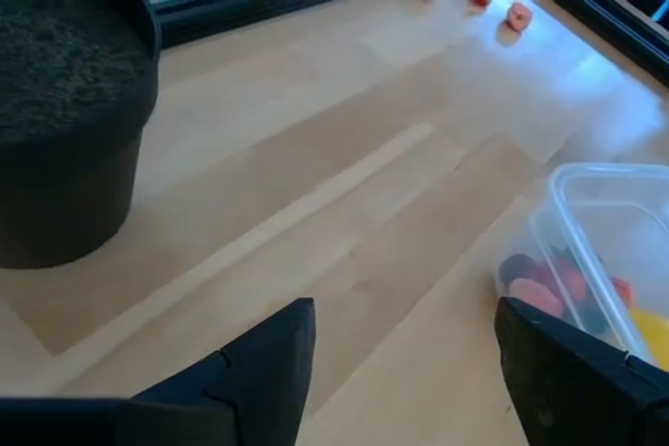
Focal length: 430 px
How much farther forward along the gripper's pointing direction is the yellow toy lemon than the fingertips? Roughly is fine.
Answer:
roughly 112 mm
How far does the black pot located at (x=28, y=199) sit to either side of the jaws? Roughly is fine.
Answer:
121 mm left
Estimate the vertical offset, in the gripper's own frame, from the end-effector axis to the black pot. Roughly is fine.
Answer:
20 mm up
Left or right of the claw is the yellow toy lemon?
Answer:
right
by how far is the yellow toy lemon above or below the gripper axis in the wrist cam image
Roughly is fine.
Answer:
81 mm down
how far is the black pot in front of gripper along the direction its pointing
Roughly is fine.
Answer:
roughly 43 mm
